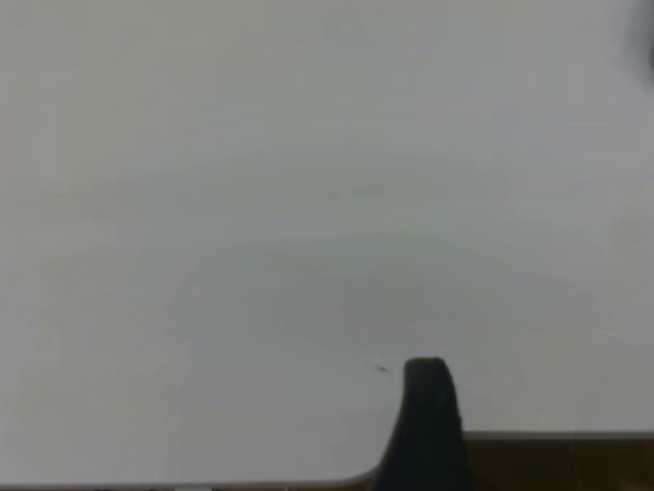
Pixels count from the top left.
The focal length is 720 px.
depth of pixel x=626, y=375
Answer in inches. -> about 15.5 inches
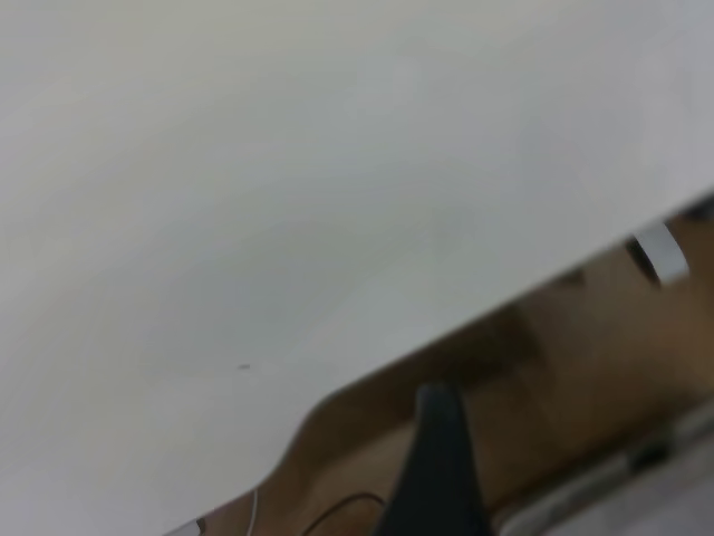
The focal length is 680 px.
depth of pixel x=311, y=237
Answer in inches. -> about 15.4 inches
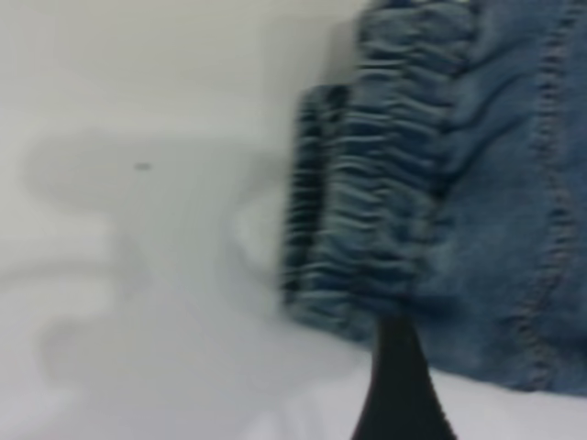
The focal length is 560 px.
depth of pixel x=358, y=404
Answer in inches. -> about 8.8 inches
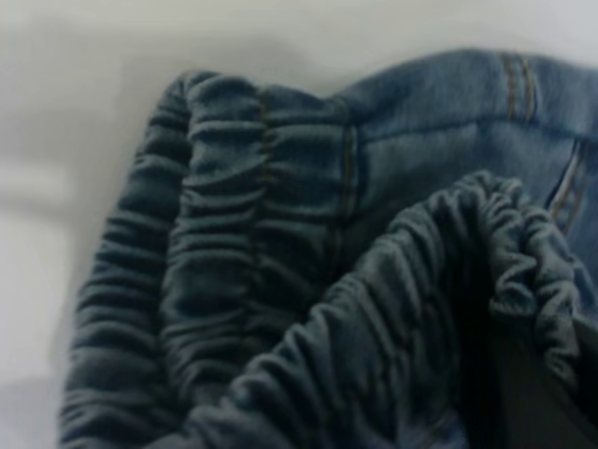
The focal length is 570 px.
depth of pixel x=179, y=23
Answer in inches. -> about 6.4 inches
